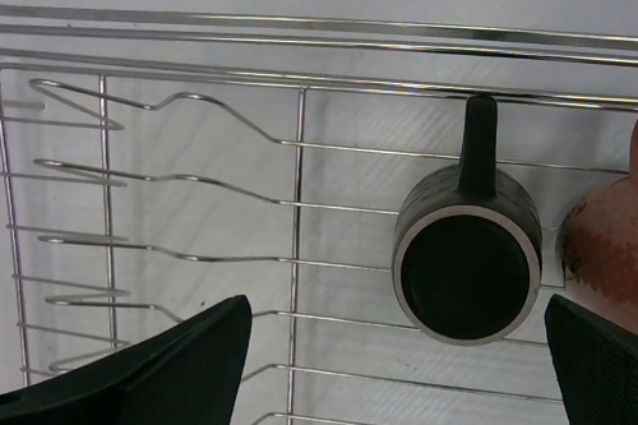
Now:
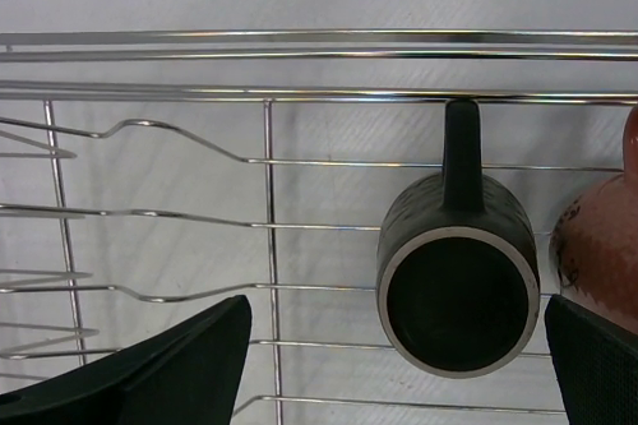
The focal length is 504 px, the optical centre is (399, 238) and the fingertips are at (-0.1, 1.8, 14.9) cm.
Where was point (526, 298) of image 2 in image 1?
[527, 274]
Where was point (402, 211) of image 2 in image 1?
[420, 194]
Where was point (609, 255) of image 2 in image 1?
[608, 245]
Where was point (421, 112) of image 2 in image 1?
[444, 108]
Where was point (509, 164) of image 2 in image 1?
[524, 160]
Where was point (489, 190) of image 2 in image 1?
[501, 181]
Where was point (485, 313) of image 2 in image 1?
[490, 286]
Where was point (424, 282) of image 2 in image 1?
[436, 254]
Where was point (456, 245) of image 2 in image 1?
[467, 223]
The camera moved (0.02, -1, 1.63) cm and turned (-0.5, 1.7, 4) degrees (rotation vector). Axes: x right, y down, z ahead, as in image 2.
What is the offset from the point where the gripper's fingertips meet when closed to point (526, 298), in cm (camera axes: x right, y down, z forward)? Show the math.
Match in image 1: (527, 274)
Lens distortion: small
Without the rotation = (527, 274) rotated by (0.5, -1.7, -4) degrees = (513, 261)
Disparity in y = 261 - 298 = -37 px
Pixels from centre = 261 - 238 = 23 px
Depth = (focal length * move down - pixels from centre * move ahead) / disparity = (504 * (-1) - 23 * 1.63) / (-37) = (-504 - 37.49) / (-37) = -541.49 / (-37) = 14.6 cm
Right of the camera = (x - centre x) * depth / focal length = (526 - 399) * 14.6 / 504 = 3.7 cm
Down from the camera = (y - centre y) * depth / focal length = (298 - 238) * 14.6 / 504 = 1.7 cm
Offset = (right, down, depth) - fingertips = (3.7, 1.7, 14.6) - (-0.1, 1.8, 14.9) = (3.8, -0.1, -0.3) cm
Between the fingers? maybe
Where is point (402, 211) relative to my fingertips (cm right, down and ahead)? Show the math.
Match in image 1: (420, 194)
Lens distortion: small
Without the rotation = (420, 194) rotated by (0.5, -1.7, -4) degrees = (402, 189)
Disparity in y = 189 - 211 = -22 px
Pixels from centre = 189 - 238 = -49 px
Depth = (focal length * move down - pixels from centre * move ahead) / disparity = (504 * (-1) - (-49) * 1.63) / (-22) = (-504 - (-79.87)) / (-22) = -424.13 / (-22) = 19.3 cm
Right of the camera = (x - centre x) * depth / focal length = (402 - 399) * 19.3 / 504 = 0.1 cm
Down from the camera = (y - centre y) * depth / focal length = (211 - 238) * 19.3 / 504 = -1.0 cm
Offset = (right, down, depth) - fingertips = (0.1, -1.0, 19.3) - (-0.1, 1.8, 14.9) = (0.2, -2.8, 4.4) cm
Between the fingers? no
